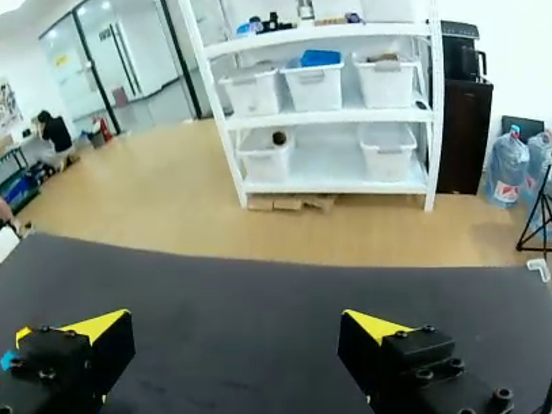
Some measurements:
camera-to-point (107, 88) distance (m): 3.33
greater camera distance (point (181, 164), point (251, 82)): point (181, 164)
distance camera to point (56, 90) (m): 3.25
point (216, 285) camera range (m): 0.39
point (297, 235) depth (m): 1.50
